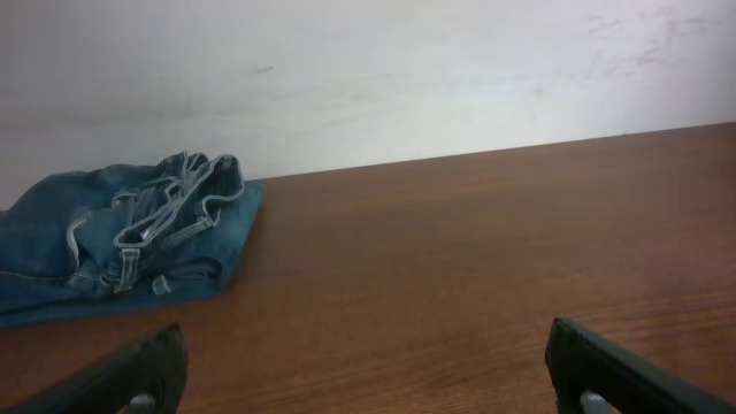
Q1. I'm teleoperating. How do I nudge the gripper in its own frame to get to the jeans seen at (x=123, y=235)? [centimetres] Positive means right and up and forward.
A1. [-21.6, -9.2, 21.0]

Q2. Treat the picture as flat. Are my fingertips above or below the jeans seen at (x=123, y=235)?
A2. below

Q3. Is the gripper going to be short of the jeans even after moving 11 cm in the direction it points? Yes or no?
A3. yes

